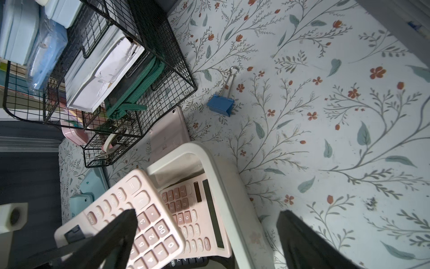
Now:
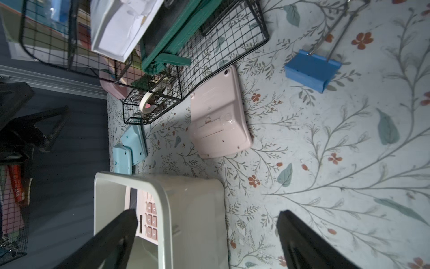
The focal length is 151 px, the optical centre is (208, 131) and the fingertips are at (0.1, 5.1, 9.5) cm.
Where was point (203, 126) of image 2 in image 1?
[161, 152]
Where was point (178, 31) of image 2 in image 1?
[135, 89]
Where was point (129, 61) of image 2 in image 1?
[97, 112]
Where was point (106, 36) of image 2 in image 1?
[79, 97]
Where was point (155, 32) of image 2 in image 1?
[118, 90]
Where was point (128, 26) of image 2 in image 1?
[98, 88]
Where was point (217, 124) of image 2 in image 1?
[172, 148]
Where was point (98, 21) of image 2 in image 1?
[76, 88]
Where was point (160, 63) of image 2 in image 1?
[122, 110]
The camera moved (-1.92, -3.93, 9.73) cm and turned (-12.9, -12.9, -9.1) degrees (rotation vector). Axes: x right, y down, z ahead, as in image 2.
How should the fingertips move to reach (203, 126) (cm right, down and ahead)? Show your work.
Same point in image 1: (161, 152)
Lens distortion: small, but non-square pixels can throw off triangulation
Estimated depth: about 28.1 cm
Right of the camera = (x - centre x) * depth / focal length = (203 - 208) * 28.1 / 151 = -0.9 cm
Down from the camera = (y - centre y) * depth / focal length = (126 - 131) * 28.1 / 151 = -0.9 cm
Offset = (right, down, depth) - fingertips = (-0.9, -0.9, 28.1) - (0.1, 5.1, 9.5) = (-1.0, -6.0, 18.6) cm
If I closed now, would that point be between the fingertips? no
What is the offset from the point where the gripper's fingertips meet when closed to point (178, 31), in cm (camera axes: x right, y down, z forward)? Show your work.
Same point in image 1: (135, 89)
Lens distortion: small, but non-square pixels can throw off triangulation
Estimated depth: about 20.6 cm
Right of the camera: about -4.1 cm
Down from the camera: about -12.7 cm
Offset = (right, down, depth) - fingertips = (-4.1, -12.7, 20.6) - (0.1, 5.1, 9.5) = (-4.2, -17.8, 11.1) cm
If I closed now, would that point be between the fingertips? no
